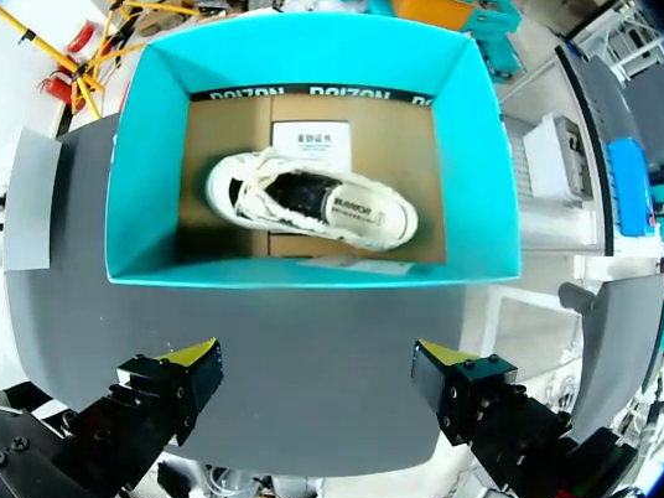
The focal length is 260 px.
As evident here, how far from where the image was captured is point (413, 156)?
0.35m

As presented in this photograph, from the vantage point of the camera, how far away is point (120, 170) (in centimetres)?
19.6

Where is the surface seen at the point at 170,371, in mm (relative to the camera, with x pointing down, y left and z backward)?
(42, 56, -71)

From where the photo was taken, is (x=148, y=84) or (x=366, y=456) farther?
(x=366, y=456)

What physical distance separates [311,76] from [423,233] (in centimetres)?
26.8

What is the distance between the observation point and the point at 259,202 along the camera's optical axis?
10.24 inches

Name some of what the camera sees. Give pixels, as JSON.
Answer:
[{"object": "teal shoebox", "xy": [306, 270]}]

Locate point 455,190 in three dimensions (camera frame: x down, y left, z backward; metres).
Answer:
(-0.079, -0.166, -0.319)

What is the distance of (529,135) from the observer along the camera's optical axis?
0.97 metres

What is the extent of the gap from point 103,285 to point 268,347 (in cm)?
31.9

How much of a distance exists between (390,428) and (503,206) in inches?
14.73

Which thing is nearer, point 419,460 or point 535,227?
point 419,460

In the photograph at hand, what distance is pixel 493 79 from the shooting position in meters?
1.04

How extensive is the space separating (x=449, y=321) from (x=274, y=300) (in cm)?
26.1

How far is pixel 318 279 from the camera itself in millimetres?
207

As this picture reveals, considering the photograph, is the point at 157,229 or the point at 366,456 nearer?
the point at 157,229

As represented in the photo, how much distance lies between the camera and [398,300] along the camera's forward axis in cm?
35.5

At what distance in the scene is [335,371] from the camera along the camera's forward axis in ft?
1.15
